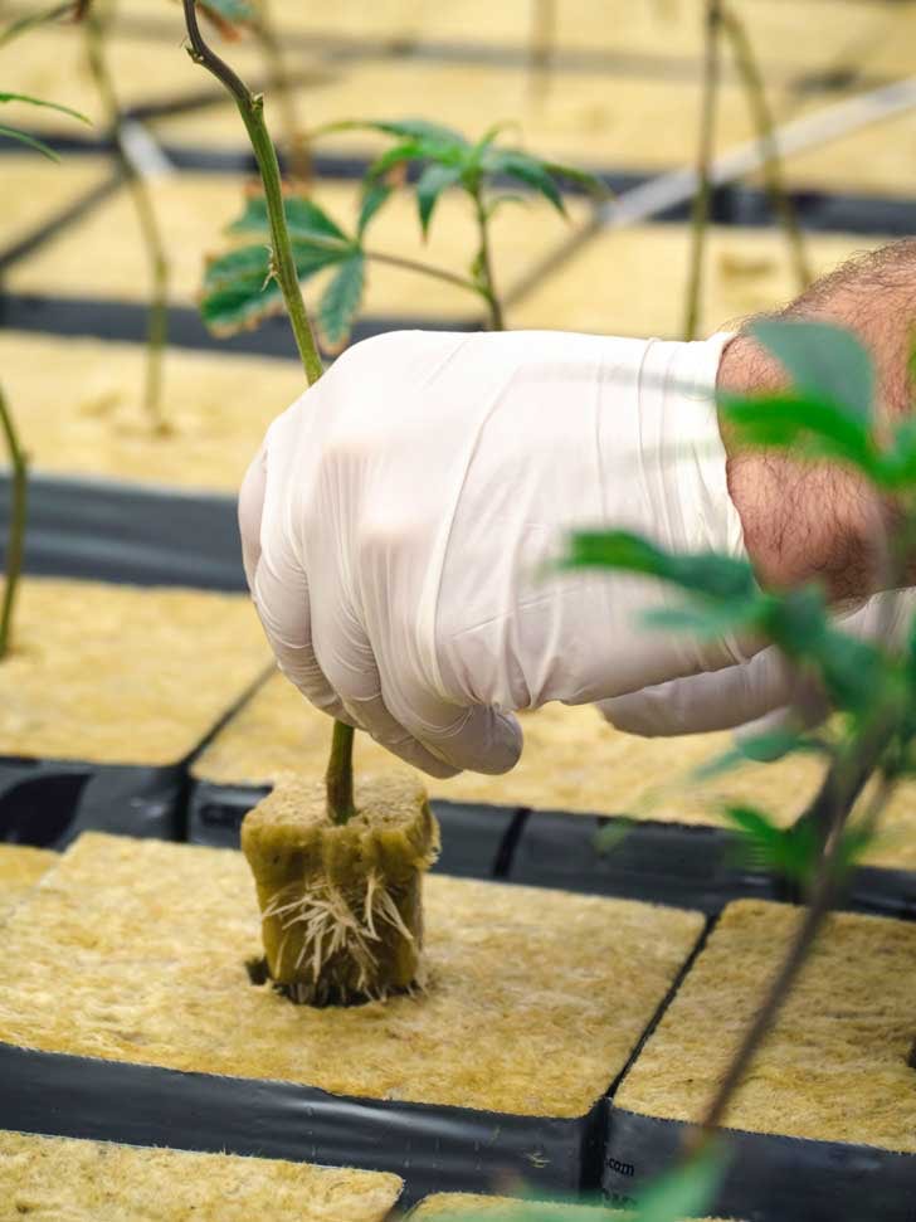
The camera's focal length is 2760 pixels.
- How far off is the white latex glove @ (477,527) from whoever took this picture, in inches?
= 27.3
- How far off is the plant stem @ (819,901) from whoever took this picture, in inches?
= 19.3
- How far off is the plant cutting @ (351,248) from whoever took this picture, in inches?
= 30.4
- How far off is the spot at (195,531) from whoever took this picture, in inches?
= 40.4
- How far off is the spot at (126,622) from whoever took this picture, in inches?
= 38.0
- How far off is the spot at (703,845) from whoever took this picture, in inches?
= 32.0
